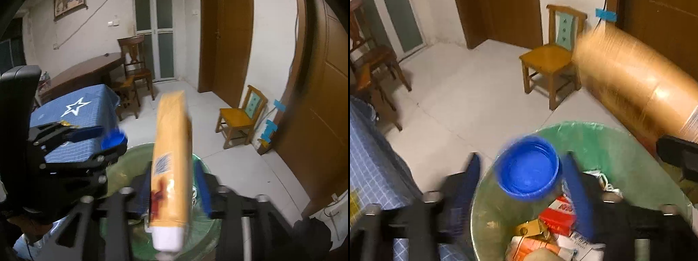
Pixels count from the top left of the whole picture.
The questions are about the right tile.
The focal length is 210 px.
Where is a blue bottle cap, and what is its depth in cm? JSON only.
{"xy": [527, 171], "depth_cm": 11.7}
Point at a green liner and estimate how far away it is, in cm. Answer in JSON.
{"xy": [624, 140], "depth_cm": 24.5}
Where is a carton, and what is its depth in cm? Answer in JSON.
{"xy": [652, 93], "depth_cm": 10.0}
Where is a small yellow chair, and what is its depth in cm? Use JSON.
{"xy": [550, 62], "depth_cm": 115.0}
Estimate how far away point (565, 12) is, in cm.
108.9
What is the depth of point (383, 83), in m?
1.757
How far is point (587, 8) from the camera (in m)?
1.028
